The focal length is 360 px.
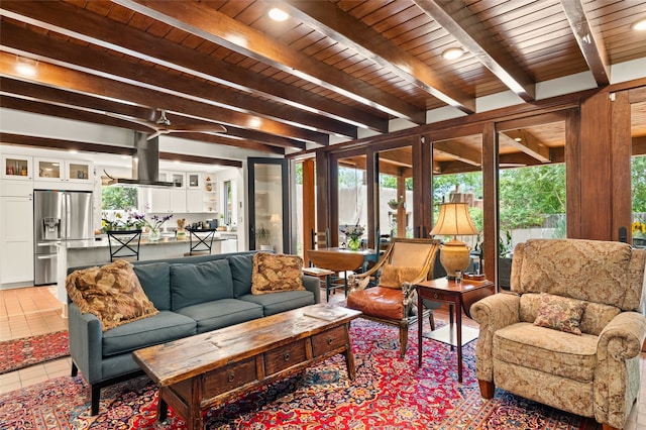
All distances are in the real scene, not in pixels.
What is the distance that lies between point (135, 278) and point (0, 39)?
5.88 feet

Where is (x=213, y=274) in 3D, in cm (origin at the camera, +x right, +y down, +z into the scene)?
(-98, 53, 324)

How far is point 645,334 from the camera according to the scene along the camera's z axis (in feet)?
6.42

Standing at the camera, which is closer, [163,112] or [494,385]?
[494,385]

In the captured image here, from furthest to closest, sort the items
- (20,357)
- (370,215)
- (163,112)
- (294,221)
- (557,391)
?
(294,221), (370,215), (163,112), (20,357), (557,391)

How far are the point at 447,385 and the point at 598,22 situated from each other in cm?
264

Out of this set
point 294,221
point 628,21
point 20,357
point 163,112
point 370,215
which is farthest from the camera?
point 294,221

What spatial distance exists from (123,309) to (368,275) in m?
2.11

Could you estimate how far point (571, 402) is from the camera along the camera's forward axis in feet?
6.28

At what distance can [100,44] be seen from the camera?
2.35m

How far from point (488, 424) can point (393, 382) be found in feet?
2.16

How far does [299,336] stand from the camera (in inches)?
84.8

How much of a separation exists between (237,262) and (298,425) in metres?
1.78

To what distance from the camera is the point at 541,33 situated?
2.58m

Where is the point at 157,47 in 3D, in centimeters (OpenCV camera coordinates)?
(-118, -119, 258)

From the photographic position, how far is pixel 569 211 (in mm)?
3467

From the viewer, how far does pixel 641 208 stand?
3080mm

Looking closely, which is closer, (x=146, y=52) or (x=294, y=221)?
(x=146, y=52)

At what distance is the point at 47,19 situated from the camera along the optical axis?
2102mm

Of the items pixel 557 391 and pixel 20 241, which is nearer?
pixel 557 391

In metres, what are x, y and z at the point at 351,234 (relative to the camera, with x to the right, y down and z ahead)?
(0.39, 0.26, 4.86)

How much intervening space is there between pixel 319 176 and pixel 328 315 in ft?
11.7

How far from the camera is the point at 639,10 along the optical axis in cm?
231
